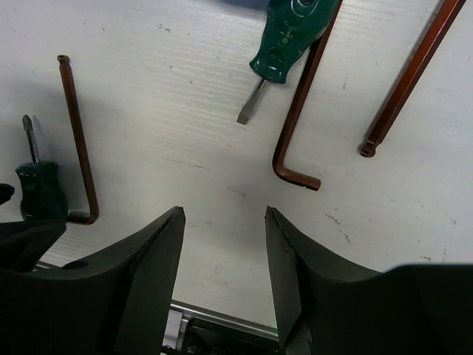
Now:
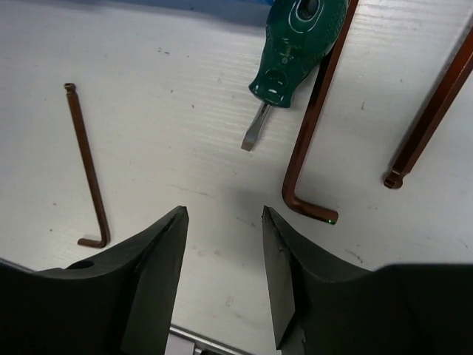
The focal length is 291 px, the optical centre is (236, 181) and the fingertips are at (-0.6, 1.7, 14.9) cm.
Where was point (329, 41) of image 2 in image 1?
[323, 26]
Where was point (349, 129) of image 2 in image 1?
[332, 106]
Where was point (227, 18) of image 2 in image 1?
[227, 1]
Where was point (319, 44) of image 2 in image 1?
[315, 27]
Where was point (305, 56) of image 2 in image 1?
[303, 37]
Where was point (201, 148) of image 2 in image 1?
[197, 122]
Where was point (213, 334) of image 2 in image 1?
[200, 303]
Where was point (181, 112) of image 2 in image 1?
[178, 88]
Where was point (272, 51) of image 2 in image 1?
[274, 31]
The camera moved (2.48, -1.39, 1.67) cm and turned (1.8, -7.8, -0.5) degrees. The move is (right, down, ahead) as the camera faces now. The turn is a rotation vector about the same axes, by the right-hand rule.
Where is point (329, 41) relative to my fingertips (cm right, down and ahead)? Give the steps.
In image 1: (323, 26)
Lens distortion: small
Corrected for the turn = (323, 26) rotated by (-1.8, 7.8, 0.5) degrees = (368, 31)
Shift in x = 368 − 329 = 39 px
Pixels from centre = 368 − 236 = 132 px
Depth = (focal length × move right − pixels from centre × move ahead) ÷ shift = (291 × 2.48 − 132 × 1.67) ÷ 39 = (721.68 − 220.44) ÷ 39 = 501.24 ÷ 39 = 12.9 cm
Right of the camera = (x − centre x) × depth ÷ focal length = (329 − 236) × 12.9 ÷ 291 = 4.1 cm
Down from the camera = (y − centre y) × depth ÷ focal length = (41 − 181) × 12.9 ÷ 291 = -6.2 cm
Offset = (right, down, depth) − fingertips = (4.1, -6.2, 12.9) − (-0.6, 1.7, 14.9) = (4.7, -7.9, -2.0) cm
Would closing now pinch that exact spot? no
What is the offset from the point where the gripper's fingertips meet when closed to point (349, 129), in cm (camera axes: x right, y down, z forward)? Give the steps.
In image 1: (332, 106)
Lens distortion: small
Corrected for the turn = (332, 106) rotated by (-1.8, 7.8, 0.5) degrees = (378, 113)
Shift in x = 378 − 349 = 29 px
Pixels from centre = 378 − 236 = 142 px
Depth = (focal length × move right − pixels from centre × move ahead) ÷ shift = (291 × 2.48 − 142 × 1.67) ÷ 29 = (721.68 − 237.14) ÷ 29 = 484.54 ÷ 29 = 16.7 cm
Right of the camera = (x − centre x) × depth ÷ focal length = (349 − 236) × 16.7 ÷ 291 = 6.5 cm
Down from the camera = (y − centre y) × depth ÷ focal length = (129 − 181) × 16.7 ÷ 291 = -3.0 cm
Offset = (right, down, depth) − fingertips = (6.5, -3.0, 16.7) − (-0.6, 1.7, 14.9) = (7.1, -4.7, 1.8) cm
Would closing now pinch that exact spot? no
